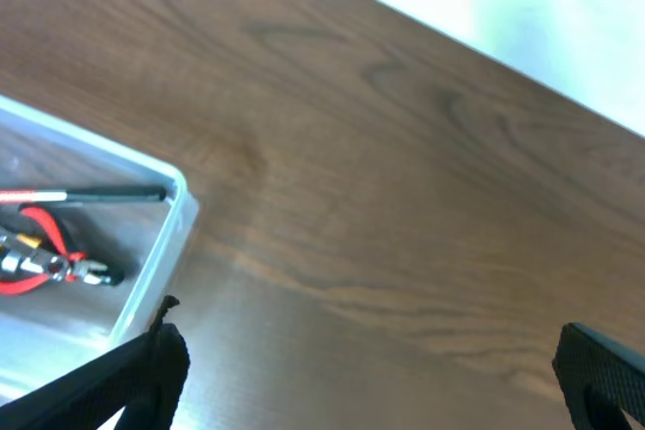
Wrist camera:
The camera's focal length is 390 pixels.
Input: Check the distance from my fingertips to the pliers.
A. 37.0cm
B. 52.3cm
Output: A
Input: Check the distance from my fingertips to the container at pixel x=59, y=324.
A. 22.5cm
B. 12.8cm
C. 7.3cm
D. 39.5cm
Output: D
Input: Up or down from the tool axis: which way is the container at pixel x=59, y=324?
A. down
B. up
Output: A
